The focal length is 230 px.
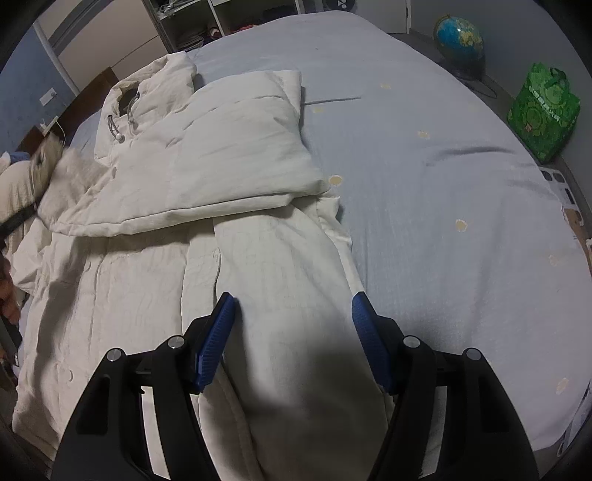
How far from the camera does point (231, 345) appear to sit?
0.11 meters

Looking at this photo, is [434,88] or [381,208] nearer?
[381,208]

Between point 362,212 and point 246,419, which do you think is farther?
point 362,212

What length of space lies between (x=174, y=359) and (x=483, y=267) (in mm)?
203

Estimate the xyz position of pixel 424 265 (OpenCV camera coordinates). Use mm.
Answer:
(93, 19, 146)

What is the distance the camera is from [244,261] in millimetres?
130

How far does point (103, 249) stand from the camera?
0.20 meters

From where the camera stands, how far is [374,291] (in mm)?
147

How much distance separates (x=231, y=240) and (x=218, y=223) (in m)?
0.02

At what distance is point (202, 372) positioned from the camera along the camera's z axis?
6.5 centimetres

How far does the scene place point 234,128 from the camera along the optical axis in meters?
0.17

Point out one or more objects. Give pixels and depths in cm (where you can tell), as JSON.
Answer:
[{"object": "pale blue sheet", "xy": [425, 166], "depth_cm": 18.2}, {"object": "green bag", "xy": [542, 110]}, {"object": "large cream padded coat", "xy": [229, 177], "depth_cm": 14.7}, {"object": "globe", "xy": [459, 35]}]

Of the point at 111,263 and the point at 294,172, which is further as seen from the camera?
the point at 111,263

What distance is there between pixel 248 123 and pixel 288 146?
0.158ft

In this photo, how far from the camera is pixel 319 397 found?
88mm

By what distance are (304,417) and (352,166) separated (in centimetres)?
19.4

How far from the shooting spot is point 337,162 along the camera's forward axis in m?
0.20

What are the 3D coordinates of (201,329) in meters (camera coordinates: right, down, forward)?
(-0.039, 0.037, 0.084)
